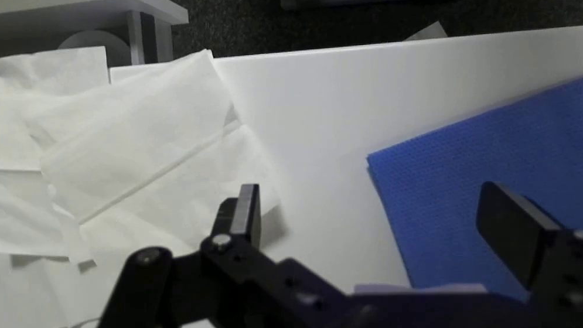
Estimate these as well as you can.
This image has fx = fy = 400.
Input: Please report the distance between the lens and the folded blue cloth near <534, 154>. In meters, please. A rough figure will do.
Output: 0.31
Input: What's the z-distance of point <305, 198> from the camera in meters? A rough figure will do.
Output: 0.35
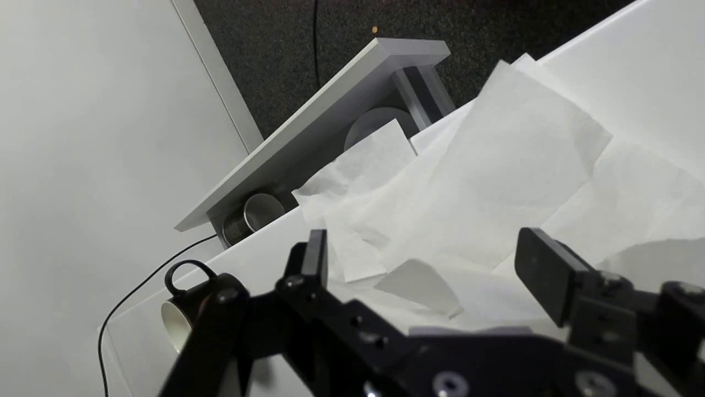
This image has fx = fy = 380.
Input: Please report the distance between the lens and the dark cup near <264, 213>. In meters, please. A rough figure will do.
Output: 0.72
Input: What's the z-distance of the open drawer near <331, 105> from the camera in meters? A rough figure will do.
Output: 0.44
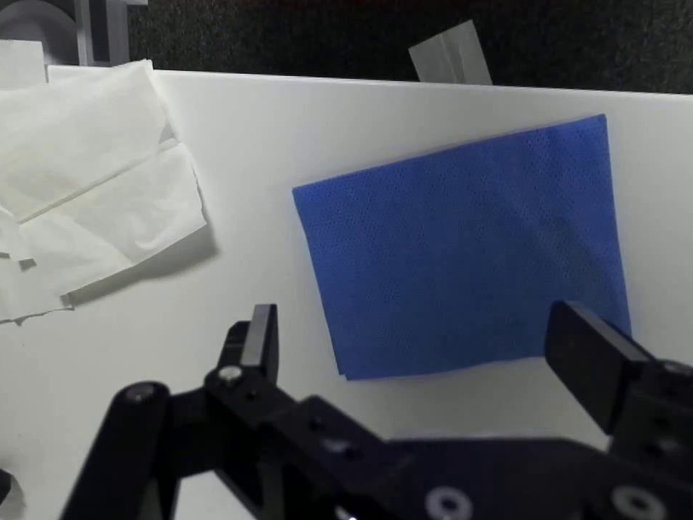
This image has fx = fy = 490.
Input: Please report the distance between the lens and the folded blue cloth near <456, 245>. In meters, please. A rough figure will do.
Output: 0.42
Input: What's the z-distance of point <546, 295> from the camera in meters? A rough figure will do.
Output: 0.42
